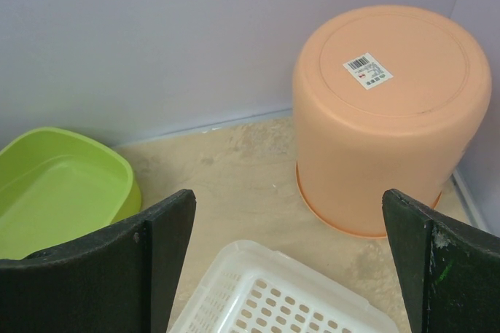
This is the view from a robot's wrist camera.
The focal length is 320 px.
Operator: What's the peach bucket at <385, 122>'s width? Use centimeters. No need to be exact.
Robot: ~20 centimeters
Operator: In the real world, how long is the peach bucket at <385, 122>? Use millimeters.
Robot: ~307 millimeters
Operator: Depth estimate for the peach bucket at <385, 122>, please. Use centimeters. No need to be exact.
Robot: ~29 centimeters
